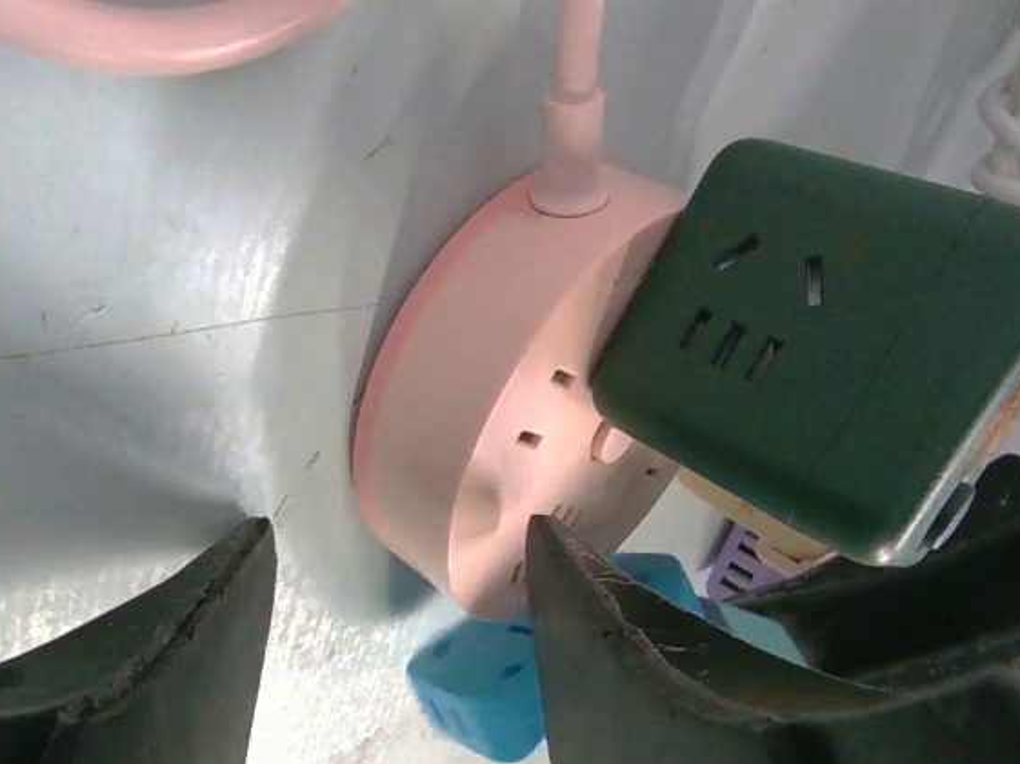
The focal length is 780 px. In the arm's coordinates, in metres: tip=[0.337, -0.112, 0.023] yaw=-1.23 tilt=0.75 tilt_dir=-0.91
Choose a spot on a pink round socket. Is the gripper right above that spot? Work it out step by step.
Pink round socket: at (491, 450)
Spot straight below the gripper: (396, 531)
Offset right in the image ≈ 0.013 m
Offset up in the image ≈ 0.020 m
Image right, in the arm's axes = (cos(yaw), sin(yaw)) = (cos(-1.23), sin(-1.23)) = (0.334, -0.942)
Image up, in the arm's axes = (-sin(yaw), cos(yaw)) = (0.942, 0.334)
Move = offset right × image right + offset up × image up = 0.013 × (0.334, -0.942) + 0.020 × (0.942, 0.334) = (0.023, -0.006) m
Target = tip + move = (0.337, -0.112) + (0.023, -0.006) = (0.360, -0.118) m
Length of the move = √(0.023² + (-0.006)²) = 0.024 m
Lined up (within 0.02 m)? 0.024 ≥ 0.02, so no
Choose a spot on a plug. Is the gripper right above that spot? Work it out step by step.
Plug: at (839, 337)
Spot straight below the gripper: (396, 531)
Offset right in the image ≈ 0.050 m
Offset up in the image ≈ 0.044 m
Image right, in the arm's axes = (cos(yaw), sin(yaw)) = (cos(-1.23), sin(-1.23)) = (0.334, -0.942)
Image up, in the arm's axes = (-sin(yaw), cos(yaw)) = (0.942, 0.334)
Move = offset right × image right + offset up × image up = 0.050 × (0.334, -0.942) + 0.044 × (0.942, 0.334) = (0.058, -0.032) m
Target = tip + move = (0.337, -0.112) + (0.058, -0.032) = (0.395, -0.144) m
Length of the move = √(0.058² + (-0.032)²) = 0.066 m
Lined up (within 0.02 m)? 0.066 ≥ 0.02, so no
